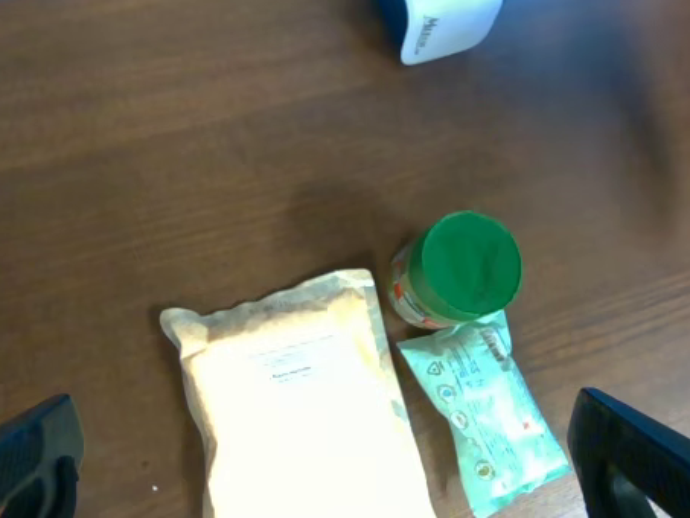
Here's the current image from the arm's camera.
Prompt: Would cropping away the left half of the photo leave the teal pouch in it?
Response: yes

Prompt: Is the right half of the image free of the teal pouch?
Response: no

